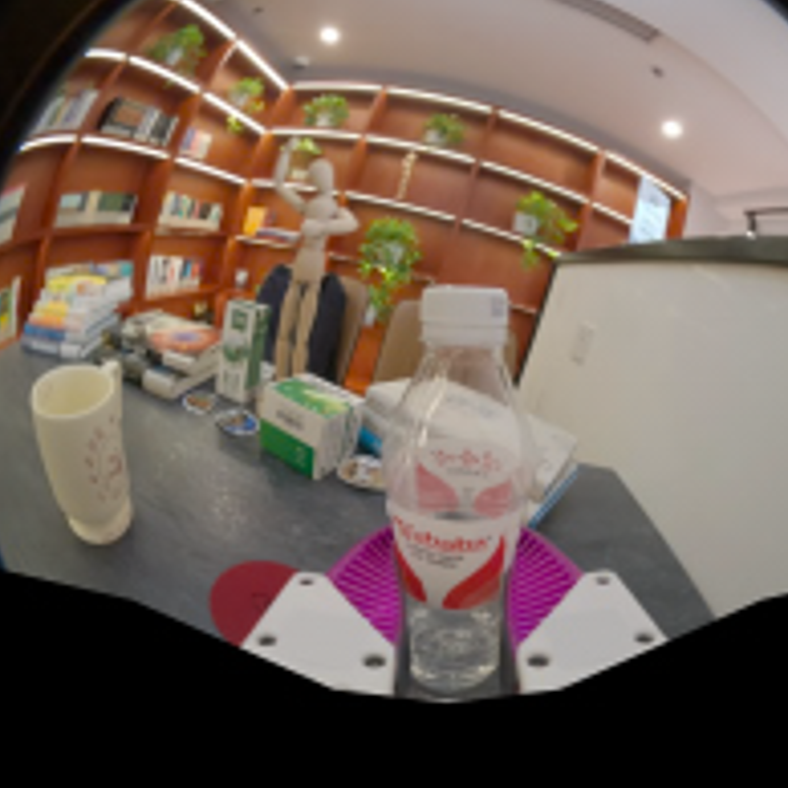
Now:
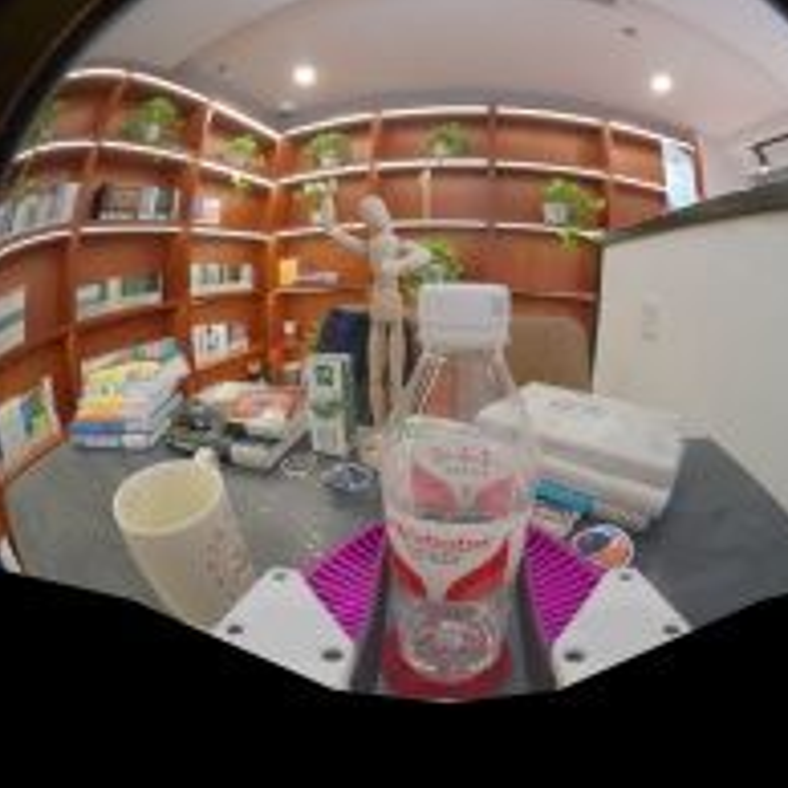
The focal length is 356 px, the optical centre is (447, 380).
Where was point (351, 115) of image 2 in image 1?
[359, 84]
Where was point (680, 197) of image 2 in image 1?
[645, 233]
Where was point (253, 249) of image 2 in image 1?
[227, 191]
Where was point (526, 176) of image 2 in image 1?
[507, 183]
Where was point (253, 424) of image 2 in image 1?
[169, 355]
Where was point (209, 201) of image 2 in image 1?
[201, 134]
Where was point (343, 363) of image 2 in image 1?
[257, 312]
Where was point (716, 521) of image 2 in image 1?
[594, 551]
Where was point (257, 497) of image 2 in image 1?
[155, 423]
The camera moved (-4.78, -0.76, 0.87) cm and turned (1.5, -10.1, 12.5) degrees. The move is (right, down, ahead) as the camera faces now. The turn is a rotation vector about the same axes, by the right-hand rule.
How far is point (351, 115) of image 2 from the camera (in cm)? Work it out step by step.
Same point in image 1: (359, 84)
Lens distortion: too large to triangulate
Estimated depth ≈ 192.4 cm
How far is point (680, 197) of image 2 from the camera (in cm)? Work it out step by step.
Same point in image 1: (645, 233)
Lens distortion: too large to triangulate
Estimated depth ≈ 63.9 cm
